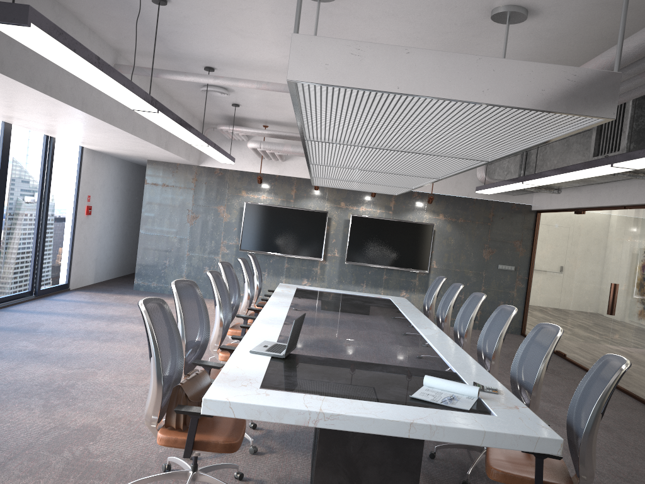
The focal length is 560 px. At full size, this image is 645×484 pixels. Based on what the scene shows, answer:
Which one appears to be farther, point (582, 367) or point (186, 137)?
point (582, 367)

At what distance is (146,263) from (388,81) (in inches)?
369

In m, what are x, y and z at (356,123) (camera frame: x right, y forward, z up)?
(0.19, 3.19, 0.68)

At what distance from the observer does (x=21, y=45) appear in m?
4.34

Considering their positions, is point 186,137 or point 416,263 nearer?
point 186,137

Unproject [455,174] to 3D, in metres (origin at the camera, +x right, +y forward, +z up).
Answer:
(1.18, 4.98, 0.60)

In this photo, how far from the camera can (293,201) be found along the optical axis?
35.5ft

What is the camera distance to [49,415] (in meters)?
4.32

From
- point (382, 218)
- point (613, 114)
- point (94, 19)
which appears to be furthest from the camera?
point (382, 218)

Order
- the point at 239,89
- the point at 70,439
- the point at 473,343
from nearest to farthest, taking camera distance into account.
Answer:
the point at 70,439
the point at 239,89
the point at 473,343

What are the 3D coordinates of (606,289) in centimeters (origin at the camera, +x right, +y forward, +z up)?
(405, 797, -68)

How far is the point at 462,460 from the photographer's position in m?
4.38

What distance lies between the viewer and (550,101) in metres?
2.31

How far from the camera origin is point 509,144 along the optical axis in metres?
3.30

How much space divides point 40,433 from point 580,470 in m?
3.56

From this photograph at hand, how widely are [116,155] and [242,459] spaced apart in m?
8.12

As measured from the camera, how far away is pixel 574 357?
8671mm

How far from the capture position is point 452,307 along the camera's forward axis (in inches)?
269

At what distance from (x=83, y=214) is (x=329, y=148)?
731 cm

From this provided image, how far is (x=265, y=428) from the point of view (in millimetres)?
4569

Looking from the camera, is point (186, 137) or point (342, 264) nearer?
point (186, 137)

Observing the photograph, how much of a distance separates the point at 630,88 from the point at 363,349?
2642 mm

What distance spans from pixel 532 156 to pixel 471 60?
22.2 feet
